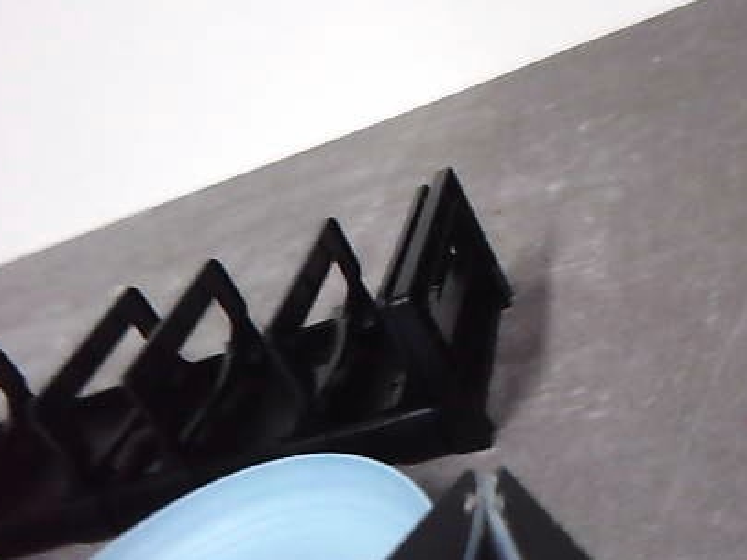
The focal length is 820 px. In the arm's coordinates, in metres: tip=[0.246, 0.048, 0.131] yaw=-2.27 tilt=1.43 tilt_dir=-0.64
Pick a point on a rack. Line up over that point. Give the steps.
Rack: pixel (289, 362)
Going straight down, the gripper lands: below the picture
Gap right in the picture ≈ -0.109 m
Gap up in the picture ≈ 0.187 m
Picture right, in the arm's axes = (cos(yaw), sin(yaw)) = (cos(-2.27), sin(-2.27)) = (-0.644, -0.765)
Picture up, in the arm's axes = (-sin(yaw), cos(yaw)) = (0.765, -0.644)
Move = gap right × picture right + gap up × picture up = -0.109 × (-0.644, -0.765) + 0.187 × (0.765, -0.644) = (0.213, -0.037) m
Target = tip + move = (0.246, 0.048) + (0.213, -0.037) = (0.459, 0.011) m
Distance to move = √(0.213² + (-0.037)²) = 0.216 m
Lined up to begin with (within 0.02 m)? 0.216 ≥ 0.02, so no
